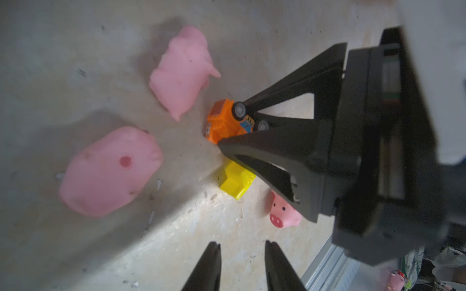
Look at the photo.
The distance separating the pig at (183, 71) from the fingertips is 9 centimeters.
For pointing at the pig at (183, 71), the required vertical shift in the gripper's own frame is up.
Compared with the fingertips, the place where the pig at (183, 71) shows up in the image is higher.
